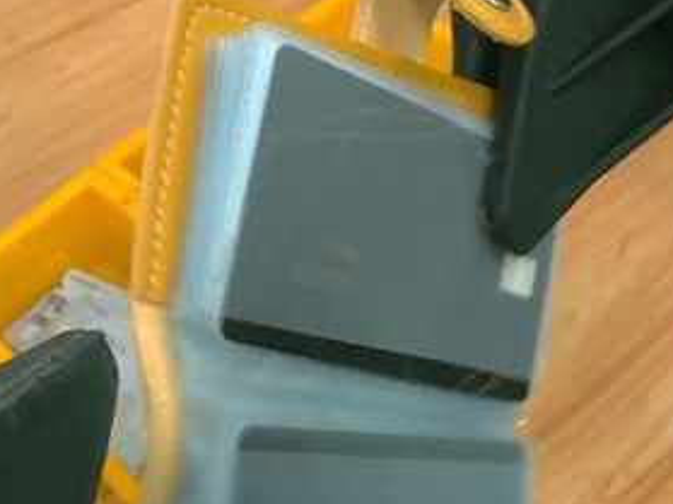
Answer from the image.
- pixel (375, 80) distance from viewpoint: 20 cm
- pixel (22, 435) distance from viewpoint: 13 cm
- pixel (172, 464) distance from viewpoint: 18 cm
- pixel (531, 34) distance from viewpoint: 22 cm
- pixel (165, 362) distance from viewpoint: 18 cm
